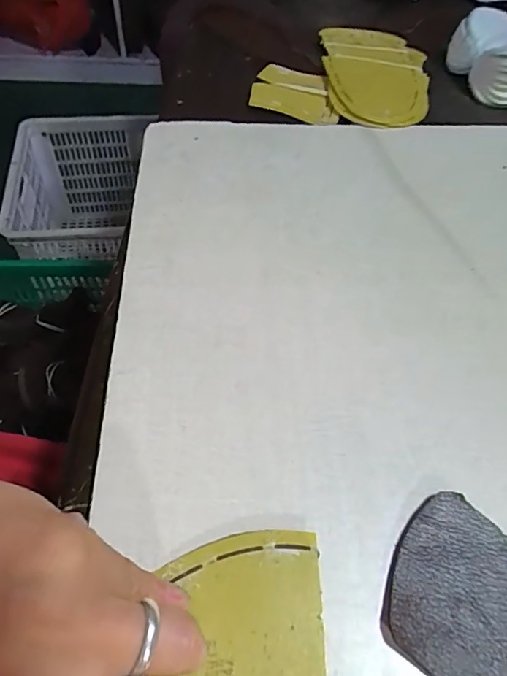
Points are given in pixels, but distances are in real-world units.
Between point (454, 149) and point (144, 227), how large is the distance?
280 millimetres

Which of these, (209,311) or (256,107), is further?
(256,107)

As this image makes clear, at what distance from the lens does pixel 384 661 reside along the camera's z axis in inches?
7.82

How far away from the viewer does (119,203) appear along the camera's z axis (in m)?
1.43

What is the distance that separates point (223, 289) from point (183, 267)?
1.24 inches

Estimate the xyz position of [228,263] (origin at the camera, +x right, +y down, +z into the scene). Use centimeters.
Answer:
(-1.7, -5.0, 32.5)

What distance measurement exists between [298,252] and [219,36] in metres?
0.35

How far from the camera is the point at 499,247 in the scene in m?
0.36

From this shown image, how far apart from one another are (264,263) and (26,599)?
0.24m

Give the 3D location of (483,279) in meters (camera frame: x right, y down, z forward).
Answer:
(0.156, -0.040, 0.329)

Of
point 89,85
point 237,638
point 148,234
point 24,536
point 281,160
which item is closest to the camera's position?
point 24,536

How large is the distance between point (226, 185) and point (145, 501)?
24.2 cm

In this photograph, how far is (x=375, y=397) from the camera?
27.1 centimetres

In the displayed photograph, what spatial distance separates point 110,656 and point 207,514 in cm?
8.7

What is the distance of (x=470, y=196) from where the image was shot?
15.24 inches

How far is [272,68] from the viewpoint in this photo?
0.49m

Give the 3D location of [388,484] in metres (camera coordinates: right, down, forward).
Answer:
(0.067, 0.073, 0.241)

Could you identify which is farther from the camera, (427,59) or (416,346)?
(427,59)

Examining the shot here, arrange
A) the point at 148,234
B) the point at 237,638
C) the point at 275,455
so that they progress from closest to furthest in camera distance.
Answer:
the point at 237,638 → the point at 275,455 → the point at 148,234

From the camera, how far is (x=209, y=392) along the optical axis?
0.871ft

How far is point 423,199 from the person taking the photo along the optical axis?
1.229 ft

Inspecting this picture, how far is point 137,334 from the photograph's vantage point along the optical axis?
28.6 cm

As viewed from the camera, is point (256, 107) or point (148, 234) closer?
point (148, 234)
